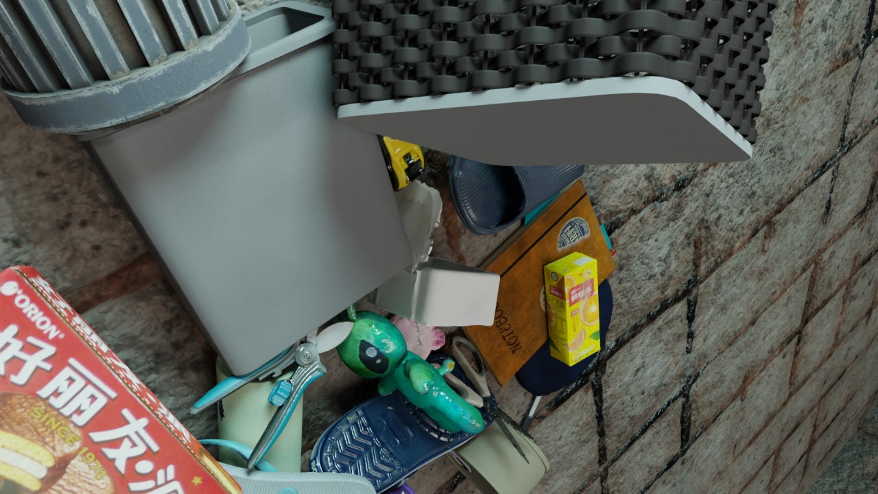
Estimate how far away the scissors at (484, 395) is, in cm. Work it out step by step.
Edge pixels: (452, 339), (530, 464)
Real size across the view ≈ 16.6 cm
Size in the image = √((530 − 452)² + (464 − 339)²) = 147 px
Focal length ≈ 630 px
Distance = focal length × real size ÷ size in the image = 630 × 16.6 ÷ 147 = 71.1 cm
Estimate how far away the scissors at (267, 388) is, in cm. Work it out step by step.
Edge pixels: (337, 322), (282, 471)
Real size across the view ≈ 13.0 cm
Size in the image = √((337 − 282)² + (471 − 322)²) = 159 px
Distance = focal length × real size ÷ size in the image = 630 × 13.0 ÷ 159 = 51.5 cm
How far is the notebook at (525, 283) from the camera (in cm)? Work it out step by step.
Edge pixels: (596, 215), (473, 344)
Real size across the view ≈ 22.5 cm
Size in the image = √((596 − 473)² + (344 − 215)²) = 178 px
Distance = focal length × real size ÷ size in the image = 630 × 22.5 ÷ 178 = 79.6 cm
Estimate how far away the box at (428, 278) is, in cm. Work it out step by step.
Edge pixels: (428, 186), (428, 326)
Real size across the view ≈ 13.8 cm
Size in the image = 326 − 186 = 140 px
Distance = focal length × real size ÷ size in the image = 630 × 13.8 ÷ 140 = 62.1 cm
